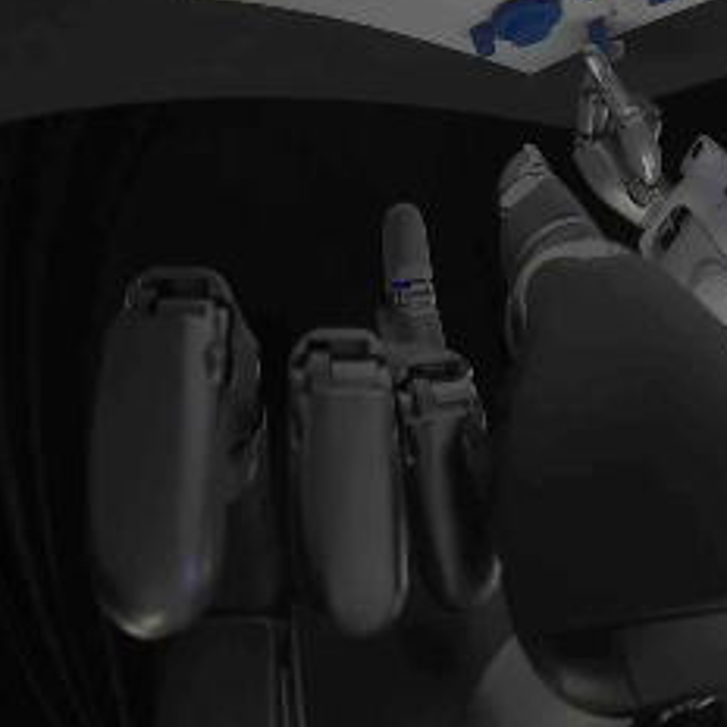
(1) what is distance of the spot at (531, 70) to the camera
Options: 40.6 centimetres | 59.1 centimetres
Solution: 40.6 centimetres
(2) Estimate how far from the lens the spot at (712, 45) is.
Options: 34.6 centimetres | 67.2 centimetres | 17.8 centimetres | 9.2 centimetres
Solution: 34.6 centimetres
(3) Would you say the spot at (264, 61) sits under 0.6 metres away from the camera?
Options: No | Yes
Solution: Yes
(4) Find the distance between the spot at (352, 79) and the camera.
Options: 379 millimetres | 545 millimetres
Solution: 379 millimetres
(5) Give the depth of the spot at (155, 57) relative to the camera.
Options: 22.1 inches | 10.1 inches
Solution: 10.1 inches
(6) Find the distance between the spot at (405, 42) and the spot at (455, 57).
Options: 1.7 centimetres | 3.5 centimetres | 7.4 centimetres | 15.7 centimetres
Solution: 7.4 centimetres
